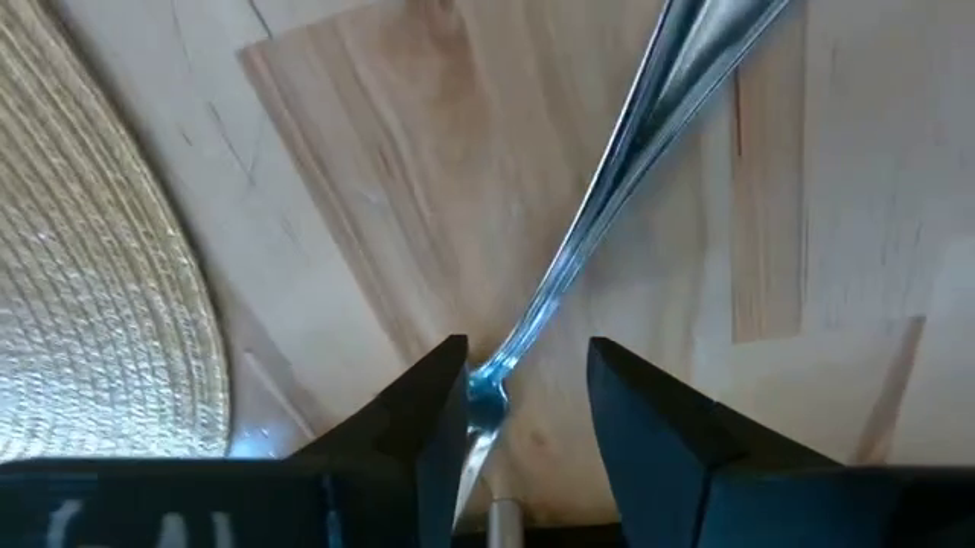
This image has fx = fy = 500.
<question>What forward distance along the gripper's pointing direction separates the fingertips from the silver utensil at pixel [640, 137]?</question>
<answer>Close to 0.7 centimeters.</answer>
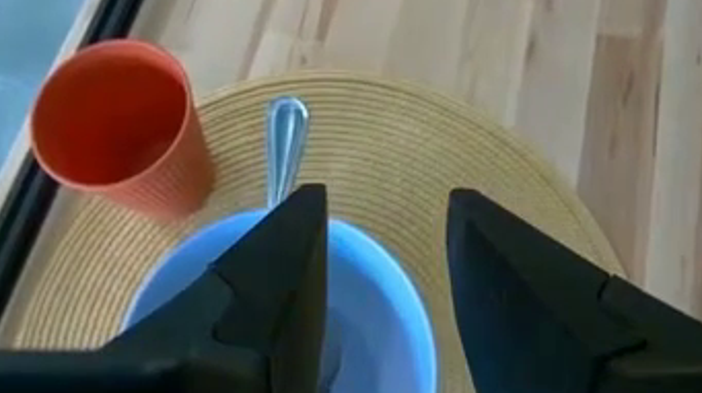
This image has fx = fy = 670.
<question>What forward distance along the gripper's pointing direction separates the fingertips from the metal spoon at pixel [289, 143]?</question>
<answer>Close to 21.2 centimeters.</answer>
